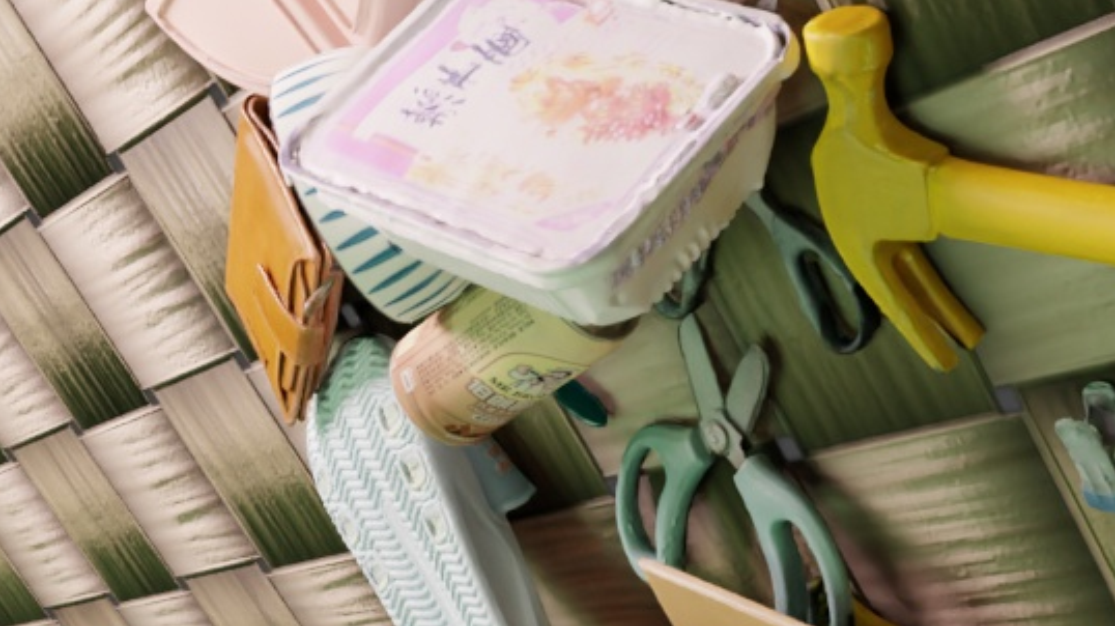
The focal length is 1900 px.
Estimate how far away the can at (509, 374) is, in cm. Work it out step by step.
Edges: (448, 444), (630, 324)
True size ~ 9.6 cm
Apparent size = sqrt((630 - 448)**2 + (444 - 324)**2) = 218 px
Depth = focal length * true size / apparent size = 1900 * 9.6 / 218 = 83.7 cm
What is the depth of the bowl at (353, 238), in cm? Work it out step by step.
Edges: (295, 64), (419, 322)
True size ~ 12.1 cm
Apparent size = sqrt((419 - 295)**2 + (322 - 64)**2) = 286 px
Depth = focal length * true size / apparent size = 1900 * 12.1 / 286 = 80.4 cm
